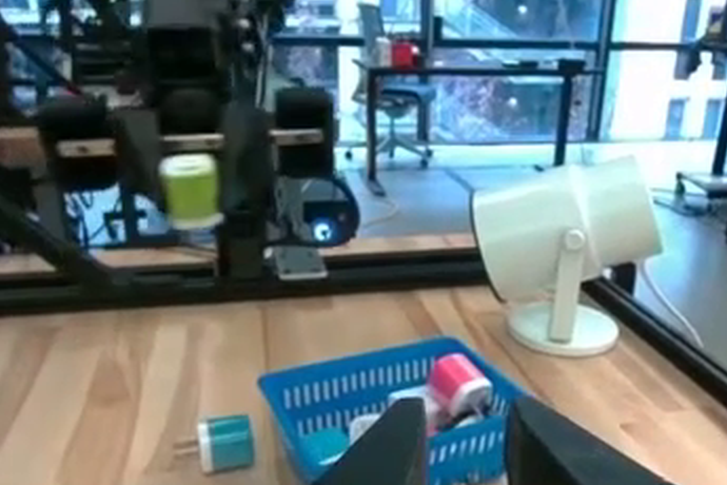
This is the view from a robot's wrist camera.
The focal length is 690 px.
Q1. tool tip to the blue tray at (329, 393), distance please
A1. 36.6 centimeters

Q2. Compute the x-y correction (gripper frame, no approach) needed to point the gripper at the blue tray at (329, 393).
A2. left: 6.8 centimeters, down: 15.8 centimeters

